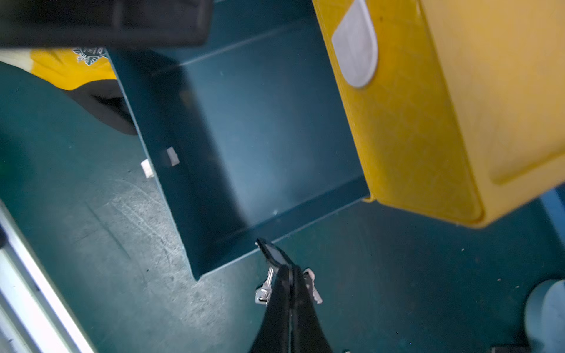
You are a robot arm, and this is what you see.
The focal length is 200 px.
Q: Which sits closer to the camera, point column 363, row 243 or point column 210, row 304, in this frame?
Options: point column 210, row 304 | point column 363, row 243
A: point column 210, row 304
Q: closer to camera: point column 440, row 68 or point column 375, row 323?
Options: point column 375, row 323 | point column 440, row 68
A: point column 440, row 68
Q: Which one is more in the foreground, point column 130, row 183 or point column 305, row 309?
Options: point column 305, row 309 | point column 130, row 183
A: point column 305, row 309
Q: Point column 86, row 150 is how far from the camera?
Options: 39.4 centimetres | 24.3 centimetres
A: 24.3 centimetres
